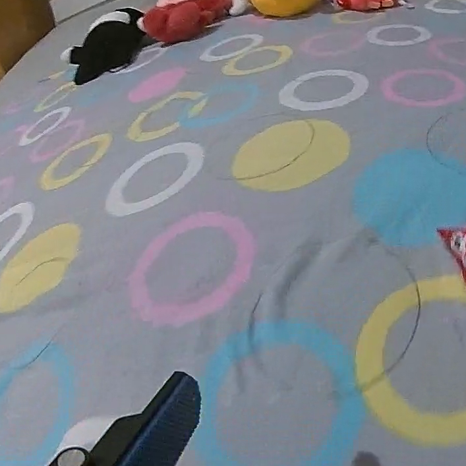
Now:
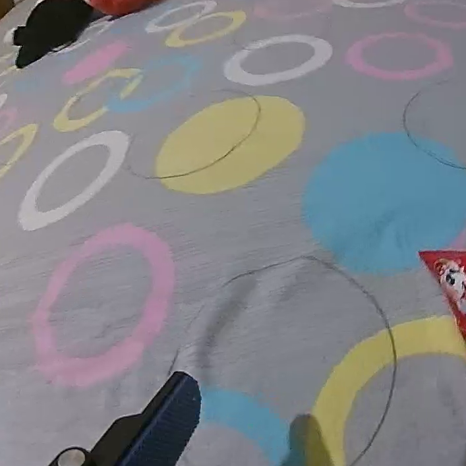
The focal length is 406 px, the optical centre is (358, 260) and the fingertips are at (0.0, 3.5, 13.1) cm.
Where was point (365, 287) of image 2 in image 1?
[397, 255]
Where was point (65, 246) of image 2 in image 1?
[154, 227]
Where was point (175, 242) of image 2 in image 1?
[254, 224]
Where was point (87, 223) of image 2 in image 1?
[172, 211]
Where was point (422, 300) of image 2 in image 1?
[439, 263]
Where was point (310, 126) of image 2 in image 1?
[354, 144]
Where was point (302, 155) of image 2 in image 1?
[349, 165]
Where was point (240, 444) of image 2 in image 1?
[306, 357]
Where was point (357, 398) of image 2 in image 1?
[391, 328]
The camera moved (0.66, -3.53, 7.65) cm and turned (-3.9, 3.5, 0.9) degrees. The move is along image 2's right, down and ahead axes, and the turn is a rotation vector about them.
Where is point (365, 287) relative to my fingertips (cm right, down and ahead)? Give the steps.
Same point in image 1: (397, 255)
Lens distortion: small
Corrected for the turn = (397, 255) rotated by (3.9, -3.5, -0.9) degrees = (372, 227)
Disparity in y = 227 - 287 = -60 px
Pixels from centre = 227 - 260 = -33 px
Depth = (focal length * move down - pixels from centre * move ahead) / disparity = (406 * (-3.53) - (-33) * 7.65) / (-60) = (-1433.18 - (-252.45)) / (-60) = -1180.73 / (-60) = 19.7 cm
Right of the camera = (x - centre x) * depth / focal length = (365 - 358) * 19.7 / 406 = 0.3 cm
Down from the camera = (y - centre y) * depth / focal length = (287 - 260) * 19.7 / 406 = 1.3 cm
Offset = (right, down, depth) - fingertips = (0.3, 1.3, 19.7) - (0.0, 3.5, 13.1) = (0.3, -2.2, 6.6) cm
If I closed now, would that point be between the fingertips? no
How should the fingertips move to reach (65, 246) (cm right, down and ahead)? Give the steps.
Same point in image 1: (154, 227)
Lens distortion: too large to triangulate
Depth ≈ 21.5 cm
Right of the camera ≈ -19.2 cm
Down from the camera ≈ -0.9 cm
Offset = (right, down, depth) - fingertips = (-19.2, -0.9, 21.5) - (0.0, 3.5, 13.1) = (-19.2, -4.4, 8.4) cm
If I closed now, would that point be between the fingertips? no
